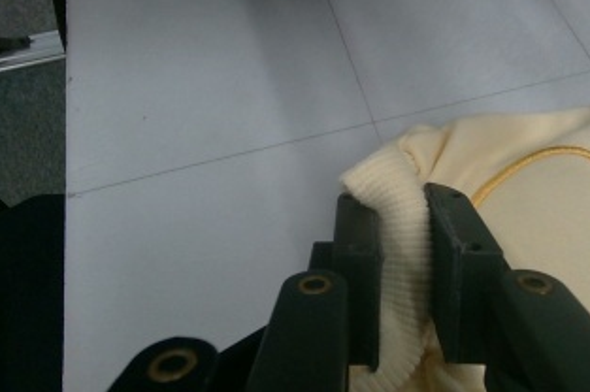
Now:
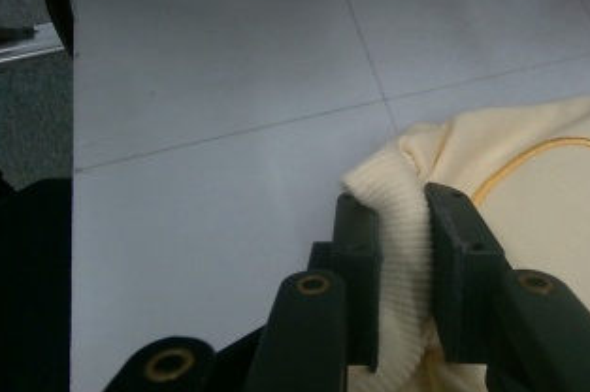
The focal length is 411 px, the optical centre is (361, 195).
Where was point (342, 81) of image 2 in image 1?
[331, 104]
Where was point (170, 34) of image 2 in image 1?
[162, 57]
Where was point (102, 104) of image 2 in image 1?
[95, 128]
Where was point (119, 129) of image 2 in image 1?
[112, 152]
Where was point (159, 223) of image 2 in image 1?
[151, 247]
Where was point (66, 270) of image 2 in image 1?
[60, 288]
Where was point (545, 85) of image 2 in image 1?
[531, 106]
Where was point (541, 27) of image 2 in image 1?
[528, 48]
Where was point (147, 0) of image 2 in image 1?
[140, 23]
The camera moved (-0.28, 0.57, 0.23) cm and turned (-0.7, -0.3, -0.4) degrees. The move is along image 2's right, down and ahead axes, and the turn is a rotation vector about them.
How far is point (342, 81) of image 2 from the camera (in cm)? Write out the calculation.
Match in image 1: (331, 104)
Lens distortion: small
With the camera's turn undone = (331, 104) rotated by (0.7, 0.3, 0.4) degrees = (334, 99)
Parallax in y = 99 − 81 = 18 px
Pixels from centre = 99 − 195 = -96 px
Depth = (focal length × move down − pixels from centre × move ahead) / parallax = (411 × 0.57 − (-96) × 0.23) / 18 = (234.27 − (-22.08)) / 18 = 256.35 / 18 = 14.2 cm
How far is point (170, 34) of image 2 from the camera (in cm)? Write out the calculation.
Match in image 1: (162, 57)
Lens distortion: small
With the camera's turn undone = (162, 57) rotated by (0.7, 0.3, 0.4) degrees = (165, 50)
Parallax in y = 50 − 34 = 16 px
Pixels from centre = 50 − 195 = -145 px
Depth = (focal length × move down − pixels from centre × move ahead) / parallax = (411 × 0.57 − (-145) × 0.23) / 16 = (234.27 − (-33.35)) / 16 = 267.62 / 16 = 16.7 cm
